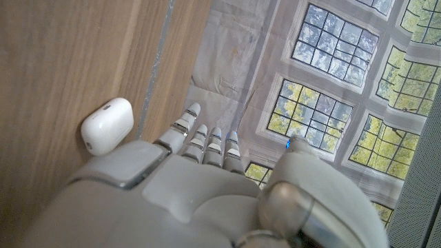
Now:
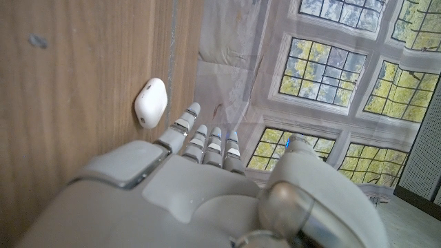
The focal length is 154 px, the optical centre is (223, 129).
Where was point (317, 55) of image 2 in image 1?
[306, 99]
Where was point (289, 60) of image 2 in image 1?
[279, 99]
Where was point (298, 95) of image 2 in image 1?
[285, 134]
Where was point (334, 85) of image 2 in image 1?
[321, 129]
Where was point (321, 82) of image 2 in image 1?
[309, 125]
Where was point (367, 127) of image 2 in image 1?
[353, 176]
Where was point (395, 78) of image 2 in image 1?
[379, 132]
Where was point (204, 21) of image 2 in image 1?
[201, 50]
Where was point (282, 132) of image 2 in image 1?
[266, 170]
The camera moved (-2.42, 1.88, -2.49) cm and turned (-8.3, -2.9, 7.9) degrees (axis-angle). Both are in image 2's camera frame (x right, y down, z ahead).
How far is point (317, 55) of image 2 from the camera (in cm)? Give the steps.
Match in image 1: (306, 99)
Lens distortion: small, but non-square pixels can throw off triangulation
Estimated depth ≈ 50.7 cm
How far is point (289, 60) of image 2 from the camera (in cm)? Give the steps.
Match in image 1: (279, 99)
Lens distortion: small, but non-square pixels can throw off triangulation
Estimated depth ≈ 50.8 cm
